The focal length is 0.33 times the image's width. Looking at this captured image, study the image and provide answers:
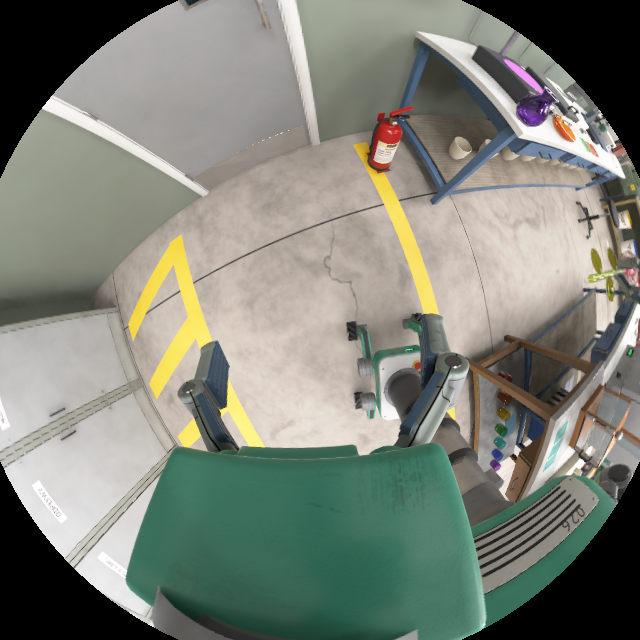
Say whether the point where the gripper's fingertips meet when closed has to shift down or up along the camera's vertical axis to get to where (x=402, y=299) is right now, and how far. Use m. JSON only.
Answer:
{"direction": "up", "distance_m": 0.135}

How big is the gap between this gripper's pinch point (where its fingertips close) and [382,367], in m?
0.773

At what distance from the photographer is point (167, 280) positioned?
1.282m

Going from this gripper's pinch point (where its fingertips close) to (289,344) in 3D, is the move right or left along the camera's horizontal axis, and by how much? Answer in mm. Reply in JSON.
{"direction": "left", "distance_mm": 184}

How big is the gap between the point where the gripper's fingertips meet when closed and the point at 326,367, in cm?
117.2

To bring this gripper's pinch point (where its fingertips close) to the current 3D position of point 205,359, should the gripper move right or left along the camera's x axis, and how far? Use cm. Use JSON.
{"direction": "left", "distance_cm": 6.4}

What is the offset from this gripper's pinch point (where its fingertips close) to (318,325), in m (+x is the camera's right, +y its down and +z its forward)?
(-0.007, 0.018, 1.108)

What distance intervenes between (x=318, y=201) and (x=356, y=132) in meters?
0.635

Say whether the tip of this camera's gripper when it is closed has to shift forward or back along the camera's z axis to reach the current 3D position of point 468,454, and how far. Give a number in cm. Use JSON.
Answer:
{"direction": "forward", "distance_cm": 20.8}

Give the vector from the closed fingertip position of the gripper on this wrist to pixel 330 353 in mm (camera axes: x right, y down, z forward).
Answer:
(64, 186, 1125)

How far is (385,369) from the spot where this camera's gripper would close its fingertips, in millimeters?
780

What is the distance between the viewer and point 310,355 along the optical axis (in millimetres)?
1262

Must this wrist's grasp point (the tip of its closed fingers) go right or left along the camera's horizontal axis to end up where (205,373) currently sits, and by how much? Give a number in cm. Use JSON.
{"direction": "left", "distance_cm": 5.7}

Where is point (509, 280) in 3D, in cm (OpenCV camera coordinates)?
(138.3, -28.8, 108.0)

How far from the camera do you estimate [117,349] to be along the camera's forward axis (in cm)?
126.0

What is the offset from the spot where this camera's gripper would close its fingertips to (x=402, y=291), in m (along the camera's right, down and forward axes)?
(0.486, -0.182, 1.042)

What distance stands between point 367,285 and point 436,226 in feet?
1.987

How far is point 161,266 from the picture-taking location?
4.173 feet

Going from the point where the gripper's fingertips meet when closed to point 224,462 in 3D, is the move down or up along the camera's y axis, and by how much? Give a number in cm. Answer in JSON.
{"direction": "down", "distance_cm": 1.9}

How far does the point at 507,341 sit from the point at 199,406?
5.743 feet
